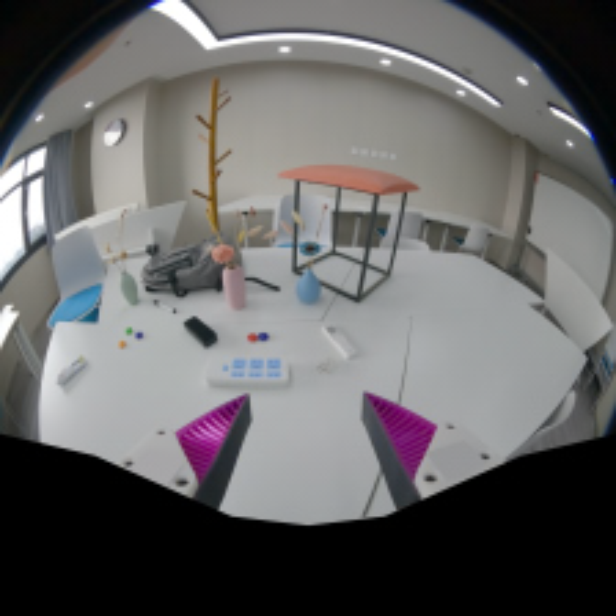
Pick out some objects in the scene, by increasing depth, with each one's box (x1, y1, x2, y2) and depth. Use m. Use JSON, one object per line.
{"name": "white remote control", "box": [206, 358, 289, 388], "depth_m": 0.580}
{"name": "black smartphone", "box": [184, 316, 217, 346], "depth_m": 0.682}
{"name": "white remote control", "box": [322, 324, 358, 360], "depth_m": 0.712}
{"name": "pink vase", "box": [223, 267, 245, 311], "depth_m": 0.770}
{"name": "green vase", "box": [121, 272, 138, 305], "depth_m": 0.786}
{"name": "blue vase", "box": [297, 267, 322, 305], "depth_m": 0.849}
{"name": "gray backpack", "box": [143, 239, 223, 297], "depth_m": 0.871}
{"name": "blue white chair", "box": [275, 195, 333, 250], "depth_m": 1.819}
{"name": "blue white chair", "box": [454, 226, 492, 258], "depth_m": 2.515}

